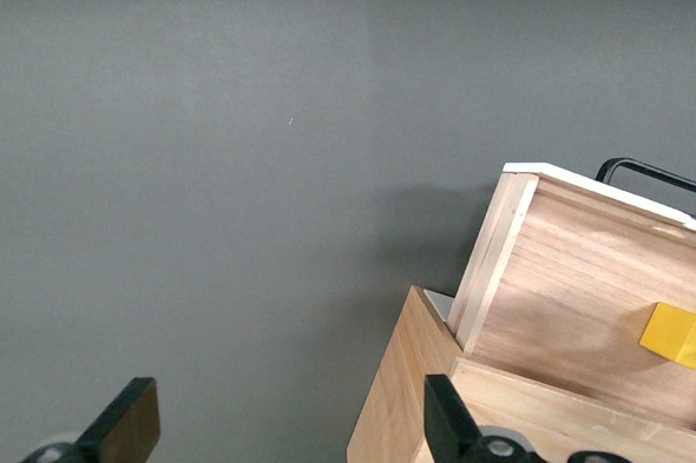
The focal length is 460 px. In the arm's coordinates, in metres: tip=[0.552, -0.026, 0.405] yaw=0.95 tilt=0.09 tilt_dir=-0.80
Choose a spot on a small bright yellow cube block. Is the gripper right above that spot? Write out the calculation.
Small bright yellow cube block: at (668, 337)
Spot straight below the gripper: (319, 223)
Offset right in the picture ≈ 0.343 m
Offset up in the picture ≈ -0.096 m
Picture right, in the arm's axes = (cos(yaw), sin(yaw)) = (cos(0.95), sin(0.95)) = (0.582, 0.813)
Picture up, in the arm's axes = (-sin(yaw), cos(yaw)) = (-0.813, 0.582)
Move = offset right × picture right + offset up × picture up = 0.343 × (0.582, 0.813) + (-0.096) × (-0.813, 0.582) = (0.278, 0.223) m
New position = tip + move = (0.552, -0.026) + (0.278, 0.223) = (0.830, 0.197) m
Distance to move = √(0.278² + 0.223²) = 0.356 m
Lined up (within 0.02 m)? 0.356 ≥ 0.02, so no
